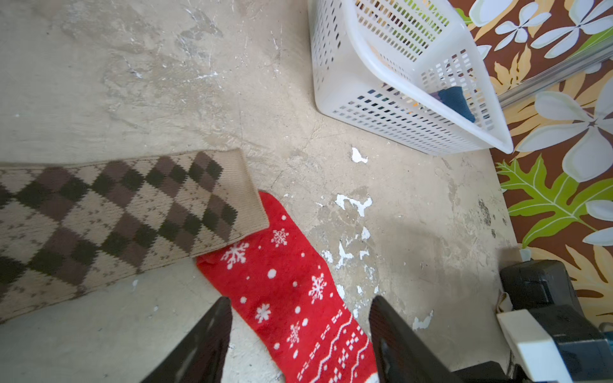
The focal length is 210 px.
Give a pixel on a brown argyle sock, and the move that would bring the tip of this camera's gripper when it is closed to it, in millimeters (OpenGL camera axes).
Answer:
(116, 215), offset (-118, 34, -39)

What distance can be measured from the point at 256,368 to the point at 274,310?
1.59 inches

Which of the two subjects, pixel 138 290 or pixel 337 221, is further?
pixel 337 221

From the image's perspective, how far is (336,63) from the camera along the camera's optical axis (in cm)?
22.1

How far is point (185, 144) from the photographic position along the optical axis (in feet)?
0.585

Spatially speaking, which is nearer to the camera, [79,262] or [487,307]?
[79,262]

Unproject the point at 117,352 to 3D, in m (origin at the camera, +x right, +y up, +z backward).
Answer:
(-0.109, -0.090, -0.125)

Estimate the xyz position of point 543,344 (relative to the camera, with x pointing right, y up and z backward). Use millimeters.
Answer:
(156, -95, -140)

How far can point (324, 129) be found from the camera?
10.74 inches

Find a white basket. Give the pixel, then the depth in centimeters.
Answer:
(382, 99), 22.4 centimeters

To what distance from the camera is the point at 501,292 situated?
0.412 m

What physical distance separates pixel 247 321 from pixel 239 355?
0.022 m

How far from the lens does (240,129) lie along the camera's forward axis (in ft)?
0.685

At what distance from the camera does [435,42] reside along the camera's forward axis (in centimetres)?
42.4

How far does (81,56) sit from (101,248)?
134 mm

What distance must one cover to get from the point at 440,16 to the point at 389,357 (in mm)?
513

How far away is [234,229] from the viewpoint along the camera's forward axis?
0.567 ft

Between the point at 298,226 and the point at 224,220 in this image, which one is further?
the point at 298,226

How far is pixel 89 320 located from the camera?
4.82 inches
